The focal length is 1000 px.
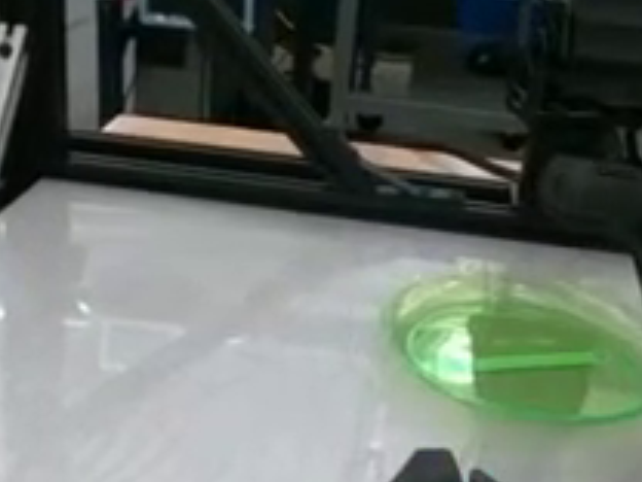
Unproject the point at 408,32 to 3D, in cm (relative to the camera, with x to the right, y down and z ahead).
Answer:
(26.6, -61.9, 304.5)

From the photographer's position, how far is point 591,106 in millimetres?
612

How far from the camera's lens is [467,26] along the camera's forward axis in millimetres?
3084

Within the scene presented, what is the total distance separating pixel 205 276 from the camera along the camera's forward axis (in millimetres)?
554

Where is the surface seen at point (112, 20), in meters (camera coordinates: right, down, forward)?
(-0.523, -0.551, 2.582)

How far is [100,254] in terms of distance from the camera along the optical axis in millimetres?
567

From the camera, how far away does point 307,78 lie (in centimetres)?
275.4

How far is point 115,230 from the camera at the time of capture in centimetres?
60.1

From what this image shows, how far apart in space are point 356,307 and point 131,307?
0.386ft

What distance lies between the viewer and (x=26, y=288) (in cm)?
52.0

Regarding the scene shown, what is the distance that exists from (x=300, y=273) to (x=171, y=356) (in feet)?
0.382

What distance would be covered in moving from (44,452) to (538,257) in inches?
13.35

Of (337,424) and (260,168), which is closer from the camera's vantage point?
(337,424)

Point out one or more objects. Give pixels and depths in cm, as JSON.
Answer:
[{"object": "green plate", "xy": [523, 341], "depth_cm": 51.1}]

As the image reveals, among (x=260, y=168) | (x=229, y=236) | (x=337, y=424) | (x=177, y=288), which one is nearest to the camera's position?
(x=337, y=424)

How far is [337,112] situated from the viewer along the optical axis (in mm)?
2768

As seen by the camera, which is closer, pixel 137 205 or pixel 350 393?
pixel 350 393

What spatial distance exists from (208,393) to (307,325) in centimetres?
8.3
